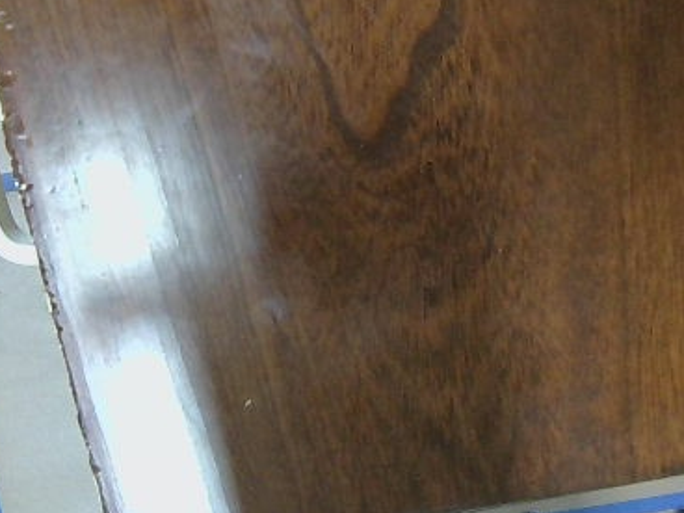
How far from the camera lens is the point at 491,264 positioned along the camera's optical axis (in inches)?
9.81

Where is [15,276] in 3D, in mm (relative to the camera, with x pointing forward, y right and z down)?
(457, -171, 10)

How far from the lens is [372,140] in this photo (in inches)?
9.47

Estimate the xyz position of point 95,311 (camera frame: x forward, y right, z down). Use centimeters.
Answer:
(25.1, -7.1, 1.6)

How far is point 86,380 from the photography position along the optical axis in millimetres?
256

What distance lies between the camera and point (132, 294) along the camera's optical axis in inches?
9.87

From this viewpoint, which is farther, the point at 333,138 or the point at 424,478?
the point at 424,478

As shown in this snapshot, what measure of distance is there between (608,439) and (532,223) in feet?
0.231

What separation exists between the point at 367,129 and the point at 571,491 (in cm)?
12.6

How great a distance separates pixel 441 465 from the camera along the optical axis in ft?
0.865

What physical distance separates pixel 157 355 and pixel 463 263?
9.3cm

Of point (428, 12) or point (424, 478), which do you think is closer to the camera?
point (428, 12)

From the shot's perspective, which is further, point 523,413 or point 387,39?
point 523,413

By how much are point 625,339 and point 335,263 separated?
0.288 feet

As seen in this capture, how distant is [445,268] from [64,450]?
30.9 centimetres

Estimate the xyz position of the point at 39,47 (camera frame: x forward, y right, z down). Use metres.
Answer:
(0.232, -0.081, -0.056)

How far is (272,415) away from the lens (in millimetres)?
260

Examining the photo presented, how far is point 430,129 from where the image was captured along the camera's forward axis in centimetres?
24.0

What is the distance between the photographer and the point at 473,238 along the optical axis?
247 mm

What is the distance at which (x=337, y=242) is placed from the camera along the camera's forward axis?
24.8 cm

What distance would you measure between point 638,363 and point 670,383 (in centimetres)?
1.2
